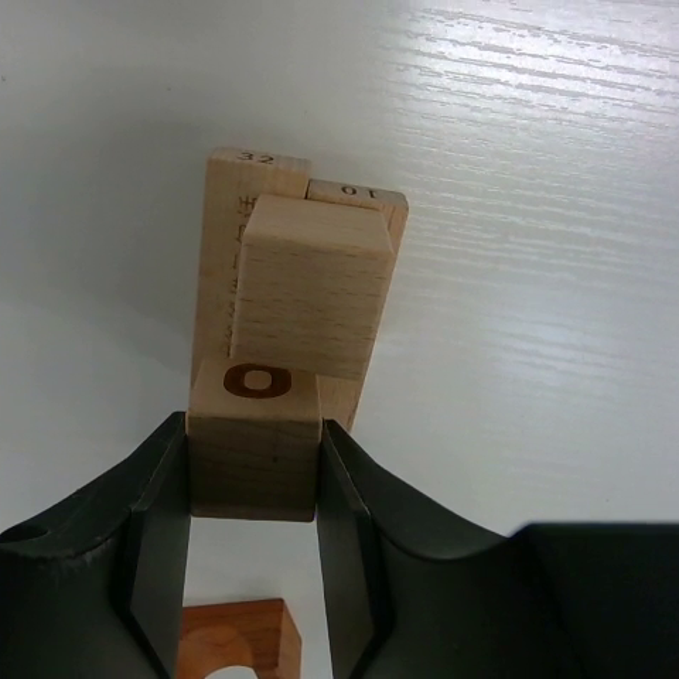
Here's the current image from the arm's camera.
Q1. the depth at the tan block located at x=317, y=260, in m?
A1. roughly 0.107 meters

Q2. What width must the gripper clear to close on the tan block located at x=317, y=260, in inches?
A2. roughly 1.1 inches

